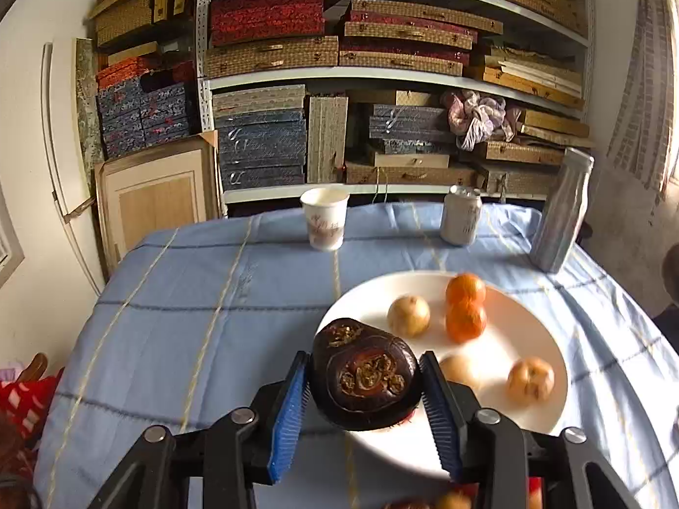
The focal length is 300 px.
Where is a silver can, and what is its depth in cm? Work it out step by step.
Location: (462, 209)
Endpoints: (442, 212), (479, 219)
Size in pixels = √((479 − 442)² + (219 − 212)²) = 38 px
Physical size ≈ 6.2 cm
Depth = focal length × physical size / size in pixels = 300 × 6.2 / 38 = 48.9 cm
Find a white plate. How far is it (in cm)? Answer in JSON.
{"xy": [514, 335], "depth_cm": 32.0}
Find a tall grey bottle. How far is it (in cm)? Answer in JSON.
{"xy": [565, 206], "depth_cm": 38.9}
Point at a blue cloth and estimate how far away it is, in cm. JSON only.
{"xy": [154, 337], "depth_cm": 30.7}
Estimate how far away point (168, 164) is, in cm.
98.2
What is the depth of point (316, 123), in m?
1.140
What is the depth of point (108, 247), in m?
1.034
